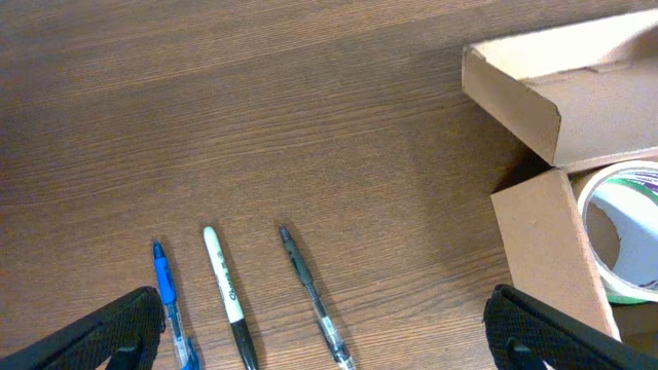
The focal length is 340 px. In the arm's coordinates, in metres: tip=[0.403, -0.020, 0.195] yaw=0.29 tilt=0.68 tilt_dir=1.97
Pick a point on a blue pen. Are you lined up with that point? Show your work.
Blue pen: pixel (183, 345)
Where the gripper would land if lowered straight down: (349, 273)
Error right in the image ≈ -0.143 m
Error up in the image ≈ -0.062 m
Image right, in the arm's axes = (cos(yaw), sin(yaw)) = (cos(0.29), sin(0.29)) = (0.958, 0.286)
Image up, in the arm's axes = (-sin(yaw), cos(yaw)) = (-0.286, 0.958)
Move = error right × image right + error up × image up = -0.143 × (0.958, 0.286) + (-0.062) × (-0.286, 0.958) = (-0.119, -0.100) m
Goal = tip + move = (0.403, -0.020) + (-0.119, -0.100) = (0.284, -0.120) m
Distance to move = √((-0.119)² + (-0.100)²) = 0.155 m
Lined up (within 0.02 m)? 0.155 ≥ 0.02, so no
